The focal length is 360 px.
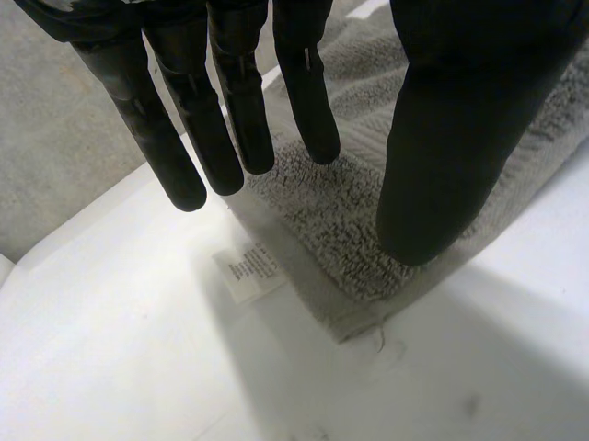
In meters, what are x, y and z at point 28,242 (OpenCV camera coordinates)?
(-0.419, 0.029, 0.564)

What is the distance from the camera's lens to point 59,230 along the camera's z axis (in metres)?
0.553

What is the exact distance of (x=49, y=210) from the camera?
0.563m

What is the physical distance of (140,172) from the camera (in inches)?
22.10

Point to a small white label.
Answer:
(250, 270)

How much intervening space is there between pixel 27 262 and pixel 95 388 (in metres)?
0.421

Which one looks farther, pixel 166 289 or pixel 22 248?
pixel 22 248

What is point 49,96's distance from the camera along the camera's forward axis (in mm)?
516

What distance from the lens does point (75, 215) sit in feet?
1.881

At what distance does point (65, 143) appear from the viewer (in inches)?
21.40

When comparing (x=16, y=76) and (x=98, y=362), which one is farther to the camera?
(x=16, y=76)

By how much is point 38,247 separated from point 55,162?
13.3 centimetres

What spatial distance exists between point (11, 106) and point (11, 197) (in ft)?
0.441

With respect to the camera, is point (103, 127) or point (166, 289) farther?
point (103, 127)

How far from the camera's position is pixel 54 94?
0.518 m

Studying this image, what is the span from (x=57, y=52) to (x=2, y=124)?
0.419 ft

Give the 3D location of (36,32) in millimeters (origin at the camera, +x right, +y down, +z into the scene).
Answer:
(-353, -261, 488)

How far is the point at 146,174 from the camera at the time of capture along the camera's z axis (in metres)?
0.530
